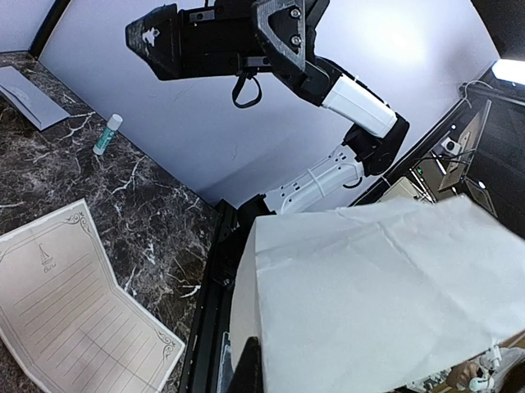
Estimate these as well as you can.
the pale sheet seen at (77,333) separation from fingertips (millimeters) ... 280
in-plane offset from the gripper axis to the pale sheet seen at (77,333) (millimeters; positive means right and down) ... (-207, 158)
